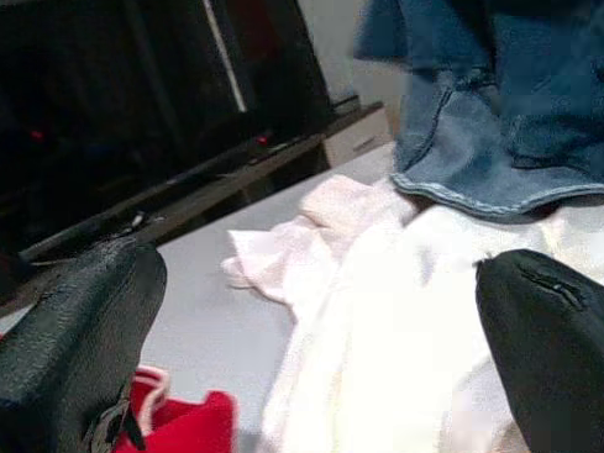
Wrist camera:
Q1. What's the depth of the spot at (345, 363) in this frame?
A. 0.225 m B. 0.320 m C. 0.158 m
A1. A

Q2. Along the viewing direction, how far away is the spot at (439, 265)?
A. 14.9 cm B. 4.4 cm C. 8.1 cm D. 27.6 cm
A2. D

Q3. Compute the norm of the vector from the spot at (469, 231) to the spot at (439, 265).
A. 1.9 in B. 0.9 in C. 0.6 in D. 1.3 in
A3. A

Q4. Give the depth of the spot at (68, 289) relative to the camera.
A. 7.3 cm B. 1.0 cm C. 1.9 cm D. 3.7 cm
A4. A

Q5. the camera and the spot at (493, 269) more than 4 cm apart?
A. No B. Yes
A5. B

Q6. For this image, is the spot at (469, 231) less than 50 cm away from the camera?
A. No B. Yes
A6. B

